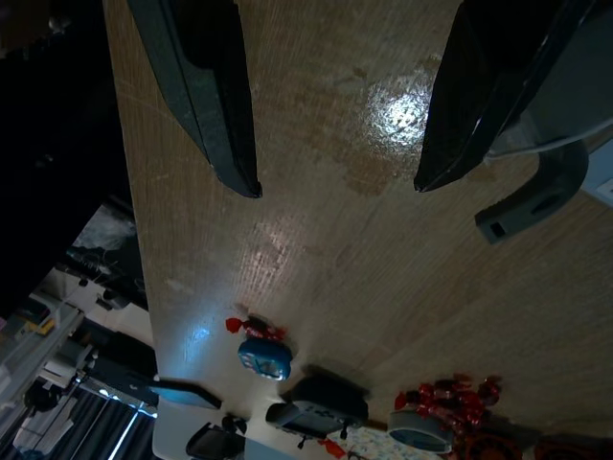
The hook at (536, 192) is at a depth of 3.9 in.
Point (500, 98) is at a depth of 2.8 in.
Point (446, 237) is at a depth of 8.8 in.
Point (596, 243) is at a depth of 7.6 in.
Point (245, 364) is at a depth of 18.8 in.
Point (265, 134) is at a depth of 8.3 in.
